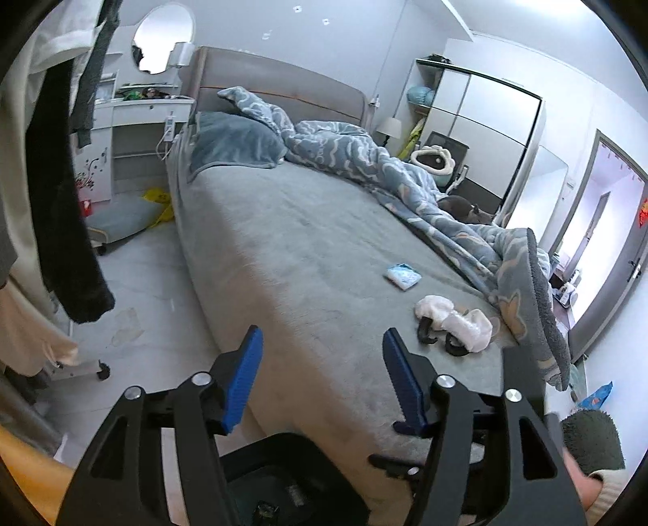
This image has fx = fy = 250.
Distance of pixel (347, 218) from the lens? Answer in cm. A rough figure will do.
68 cm
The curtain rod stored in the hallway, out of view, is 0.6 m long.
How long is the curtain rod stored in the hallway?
The curtain rod is 0.6 m long.
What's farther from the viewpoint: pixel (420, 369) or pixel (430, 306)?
Pixel (430, 306)
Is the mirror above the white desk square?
No, the mirror is round.
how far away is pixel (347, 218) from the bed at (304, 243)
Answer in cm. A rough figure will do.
22 cm
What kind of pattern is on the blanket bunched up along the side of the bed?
It has a pale printed pattern on a blue-grey background.
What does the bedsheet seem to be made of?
Fabric
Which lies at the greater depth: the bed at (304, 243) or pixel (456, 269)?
Pixel (456, 269)
